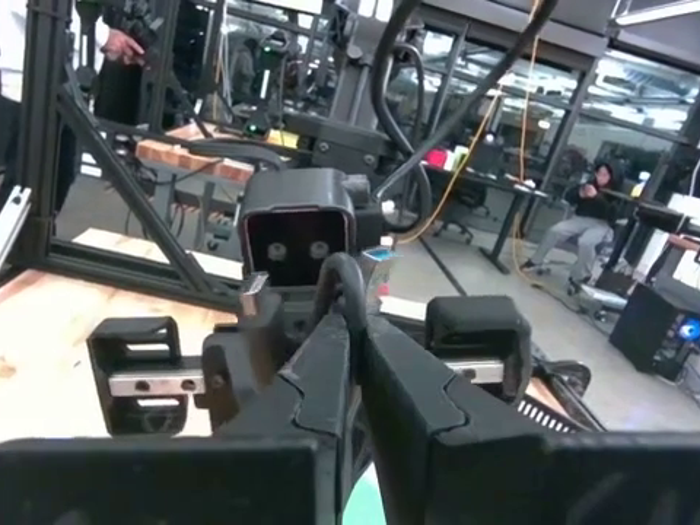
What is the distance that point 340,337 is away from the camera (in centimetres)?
9.2

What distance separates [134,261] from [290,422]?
0.661 meters

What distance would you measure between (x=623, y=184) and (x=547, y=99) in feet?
3.431

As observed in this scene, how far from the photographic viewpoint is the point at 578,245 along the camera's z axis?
403.6 centimetres

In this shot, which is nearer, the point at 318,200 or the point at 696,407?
the point at 318,200

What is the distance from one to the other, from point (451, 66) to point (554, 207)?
158.8cm

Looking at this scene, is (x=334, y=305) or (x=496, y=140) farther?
(x=496, y=140)

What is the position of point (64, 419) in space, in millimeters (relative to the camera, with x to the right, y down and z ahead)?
(-239, 131, 381)

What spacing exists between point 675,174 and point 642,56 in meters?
1.407

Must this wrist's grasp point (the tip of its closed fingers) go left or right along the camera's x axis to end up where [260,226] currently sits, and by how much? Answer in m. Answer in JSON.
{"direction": "left", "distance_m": 0.040}

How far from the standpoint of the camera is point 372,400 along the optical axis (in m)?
0.091

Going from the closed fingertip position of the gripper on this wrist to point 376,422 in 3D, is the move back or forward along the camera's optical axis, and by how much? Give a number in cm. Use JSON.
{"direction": "back", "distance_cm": 2.2}

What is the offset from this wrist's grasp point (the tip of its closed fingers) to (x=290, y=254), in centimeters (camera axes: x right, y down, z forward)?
(-2.8, -2.1, 9.3)

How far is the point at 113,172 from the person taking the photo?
22.39 inches

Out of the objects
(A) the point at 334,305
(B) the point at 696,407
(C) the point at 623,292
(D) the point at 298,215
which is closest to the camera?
(A) the point at 334,305

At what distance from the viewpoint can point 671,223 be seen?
3413mm

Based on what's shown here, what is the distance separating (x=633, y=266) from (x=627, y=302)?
487 mm

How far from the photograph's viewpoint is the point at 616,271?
3719 millimetres

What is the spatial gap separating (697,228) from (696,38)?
1.958 meters

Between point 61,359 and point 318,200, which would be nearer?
point 318,200

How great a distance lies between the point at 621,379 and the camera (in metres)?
2.891

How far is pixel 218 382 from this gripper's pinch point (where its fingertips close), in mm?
96

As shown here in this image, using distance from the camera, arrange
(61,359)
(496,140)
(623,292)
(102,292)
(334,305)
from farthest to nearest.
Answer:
(496,140), (623,292), (102,292), (61,359), (334,305)

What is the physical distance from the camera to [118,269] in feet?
2.031

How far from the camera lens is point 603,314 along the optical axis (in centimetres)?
364.5

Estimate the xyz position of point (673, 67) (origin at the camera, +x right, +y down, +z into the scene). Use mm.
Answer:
(2818, -1705, 4320)

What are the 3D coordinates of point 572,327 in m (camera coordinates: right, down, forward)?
(1.592, 0.467, 3.535)
